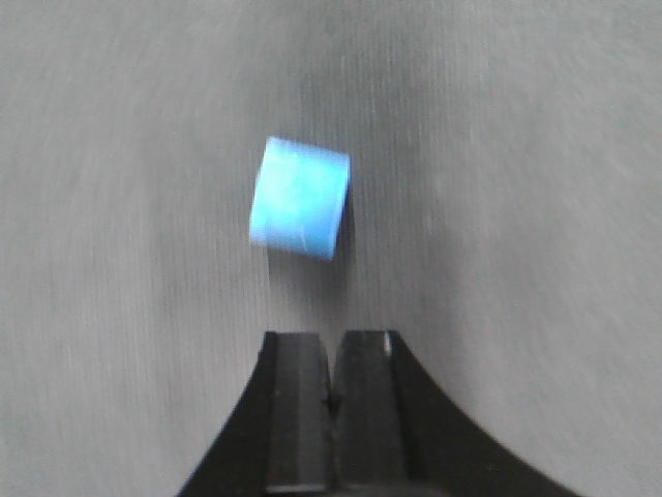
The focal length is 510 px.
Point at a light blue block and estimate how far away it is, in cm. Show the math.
Position in the image: (302, 183)
Edges: (255, 188), (342, 207)
Size in pixels = √((342 - 255)² + (207 - 188)²) = 89 px
Physical size ≈ 3.4 cm
Distance from the camera = focal length × physical size / size in pixels = 510 × 3.4 / 89 = 19.5 cm
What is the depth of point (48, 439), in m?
0.219
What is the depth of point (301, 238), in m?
0.199
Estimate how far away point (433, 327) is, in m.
0.212
